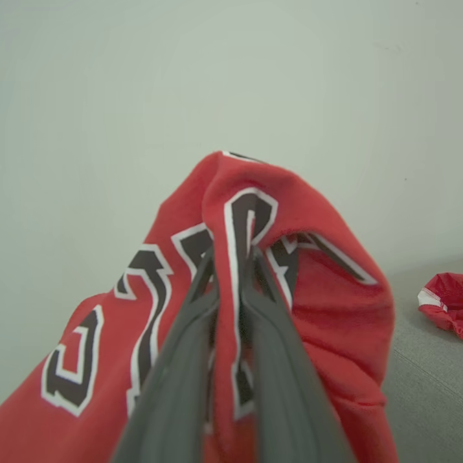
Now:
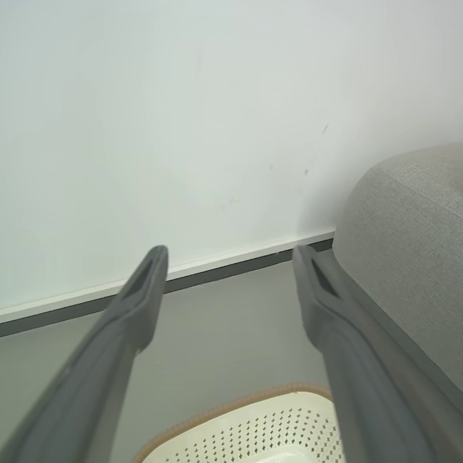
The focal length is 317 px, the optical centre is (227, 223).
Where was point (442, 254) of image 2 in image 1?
[390, 390]
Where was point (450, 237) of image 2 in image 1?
[394, 373]
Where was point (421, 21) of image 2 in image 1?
[354, 176]
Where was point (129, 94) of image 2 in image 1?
[105, 236]
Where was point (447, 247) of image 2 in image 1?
[393, 383]
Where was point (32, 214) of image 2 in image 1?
out of view
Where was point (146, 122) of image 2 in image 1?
[118, 260]
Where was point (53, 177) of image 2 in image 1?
[21, 310]
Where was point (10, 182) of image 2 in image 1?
out of view
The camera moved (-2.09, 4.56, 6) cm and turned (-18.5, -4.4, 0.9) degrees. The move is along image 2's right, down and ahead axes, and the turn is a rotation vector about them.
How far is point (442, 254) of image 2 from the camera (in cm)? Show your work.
Match in image 1: (390, 390)
Lens distortion: small
Corrected for the turn = (390, 390) rotated by (18.5, 4.4, -0.9) degrees = (404, 276)
Parallax in x = 404 - 442 = -38 px
Pixels from centre = 404 - 227 = 177 px
Depth = (focal length * move right - pixels from centre * move ahead) / parallax = (317 * (-2.09) - 177 * 6) / (-38) = (-662.53 - 1062) / (-38) = -1724.53 / (-38) = 45.4 cm
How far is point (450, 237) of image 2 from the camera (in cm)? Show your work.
Match in image 1: (394, 373)
Lens distortion: small
Corrected for the turn = (394, 373) rotated by (18.5, 4.4, -0.9) degrees = (411, 262)
Parallax in x = 411 - 450 = -39 px
Pixels from centre = 411 - 227 = 184 px
Depth = (focal length * move right - pixels from centre * move ahead) / parallax = (317 * (-2.09) - 184 * 6) / (-39) = (-662.53 - 1104) / (-39) = -1766.53 / (-39) = 45.3 cm
